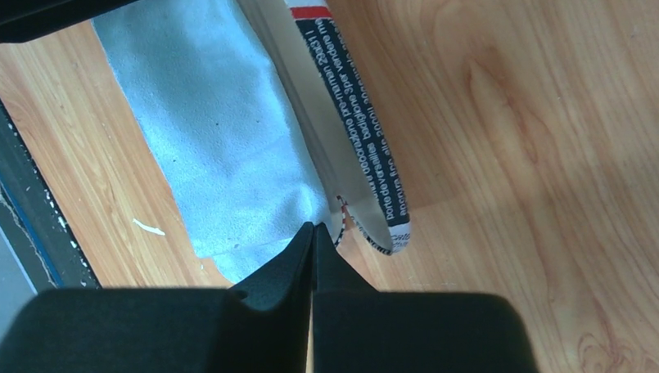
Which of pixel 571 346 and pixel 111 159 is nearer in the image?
pixel 571 346

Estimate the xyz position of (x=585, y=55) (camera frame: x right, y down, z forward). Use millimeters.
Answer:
(91, -47, 123)

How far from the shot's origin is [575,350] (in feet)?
0.51

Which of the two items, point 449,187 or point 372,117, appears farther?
point 449,187

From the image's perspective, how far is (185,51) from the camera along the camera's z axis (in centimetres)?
14.5

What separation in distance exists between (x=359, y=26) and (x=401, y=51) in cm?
2.2

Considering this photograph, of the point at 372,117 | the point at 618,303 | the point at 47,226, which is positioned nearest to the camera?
the point at 372,117

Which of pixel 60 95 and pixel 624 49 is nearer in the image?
pixel 624 49

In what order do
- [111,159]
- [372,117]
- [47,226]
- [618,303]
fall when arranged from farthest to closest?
[47,226] → [111,159] → [618,303] → [372,117]

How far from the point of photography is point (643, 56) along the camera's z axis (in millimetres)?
117

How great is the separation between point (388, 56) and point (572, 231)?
0.10 metres

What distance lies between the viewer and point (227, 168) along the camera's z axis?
0.15m

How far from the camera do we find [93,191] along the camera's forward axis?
0.29 metres

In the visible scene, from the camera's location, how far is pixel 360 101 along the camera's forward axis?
0.12 meters

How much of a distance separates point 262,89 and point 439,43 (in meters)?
0.07

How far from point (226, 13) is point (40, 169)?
0.930 feet

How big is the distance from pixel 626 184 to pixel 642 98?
0.03 meters

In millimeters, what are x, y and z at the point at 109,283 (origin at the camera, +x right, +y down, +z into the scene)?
(-202, 89, 320)

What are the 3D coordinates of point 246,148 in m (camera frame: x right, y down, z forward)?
(-0.034, -0.016, 0.145)

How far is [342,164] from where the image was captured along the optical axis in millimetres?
159

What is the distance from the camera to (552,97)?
0.431 feet

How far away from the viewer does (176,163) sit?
148mm

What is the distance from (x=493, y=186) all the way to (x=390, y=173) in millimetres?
60
